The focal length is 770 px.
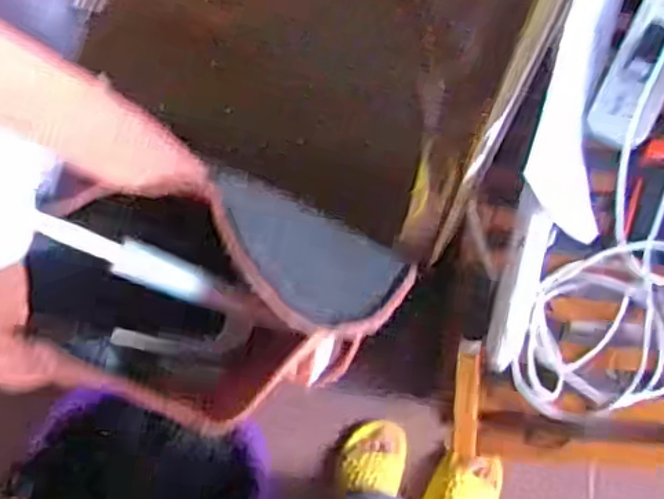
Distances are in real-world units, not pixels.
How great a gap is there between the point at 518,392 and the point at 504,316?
0.221ft

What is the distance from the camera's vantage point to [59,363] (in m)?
0.372

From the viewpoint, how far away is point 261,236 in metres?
0.306

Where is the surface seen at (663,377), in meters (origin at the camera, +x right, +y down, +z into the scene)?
(0.310, 0.118, 0.703)

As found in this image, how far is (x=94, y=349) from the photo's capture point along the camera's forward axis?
1.212ft

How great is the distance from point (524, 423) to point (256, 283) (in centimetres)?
46.2

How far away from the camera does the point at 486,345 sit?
2.306 feet

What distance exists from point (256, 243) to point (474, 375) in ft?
1.491

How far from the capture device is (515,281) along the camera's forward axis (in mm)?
682

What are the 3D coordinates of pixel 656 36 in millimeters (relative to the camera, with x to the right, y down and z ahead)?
(306, -200, 682)

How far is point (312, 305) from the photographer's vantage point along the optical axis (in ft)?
1.049

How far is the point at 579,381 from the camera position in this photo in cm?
70.6

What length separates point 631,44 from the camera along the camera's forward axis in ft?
2.350

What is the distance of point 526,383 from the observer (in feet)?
2.250

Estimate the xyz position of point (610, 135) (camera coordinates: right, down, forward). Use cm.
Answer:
(27.4, -11.1, 72.3)

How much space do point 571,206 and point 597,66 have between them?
0.145 m

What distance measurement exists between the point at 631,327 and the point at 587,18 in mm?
306

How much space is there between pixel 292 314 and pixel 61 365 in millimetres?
127
